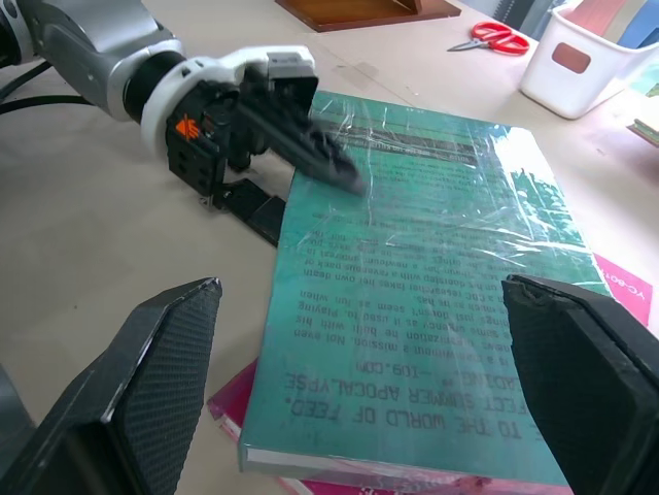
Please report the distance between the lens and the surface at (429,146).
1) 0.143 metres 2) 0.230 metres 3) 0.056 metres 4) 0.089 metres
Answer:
2
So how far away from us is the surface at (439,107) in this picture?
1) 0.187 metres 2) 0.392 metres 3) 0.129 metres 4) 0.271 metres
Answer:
2
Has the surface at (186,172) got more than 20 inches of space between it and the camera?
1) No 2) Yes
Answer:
1
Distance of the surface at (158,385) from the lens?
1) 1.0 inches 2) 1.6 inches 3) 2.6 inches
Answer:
3
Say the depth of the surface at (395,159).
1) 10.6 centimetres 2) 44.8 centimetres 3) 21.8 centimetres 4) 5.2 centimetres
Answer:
3
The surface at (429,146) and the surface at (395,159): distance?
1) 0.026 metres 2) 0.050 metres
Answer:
1
